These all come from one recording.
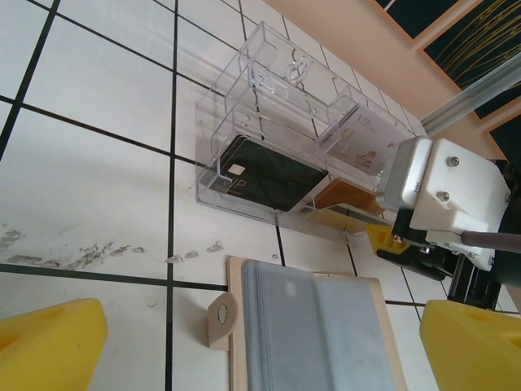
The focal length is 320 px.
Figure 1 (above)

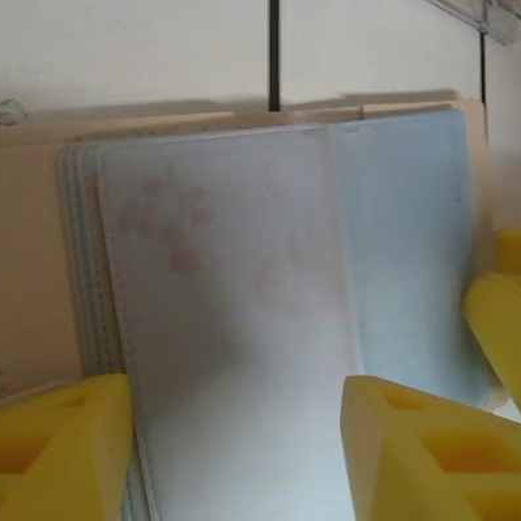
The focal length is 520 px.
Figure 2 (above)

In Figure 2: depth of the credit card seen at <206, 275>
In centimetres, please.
around 10.6 cm

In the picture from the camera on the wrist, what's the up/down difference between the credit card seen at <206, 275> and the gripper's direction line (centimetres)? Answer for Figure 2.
up by 1.4 cm

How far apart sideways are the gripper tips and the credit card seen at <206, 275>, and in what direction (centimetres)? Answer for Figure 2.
left by 0.6 cm

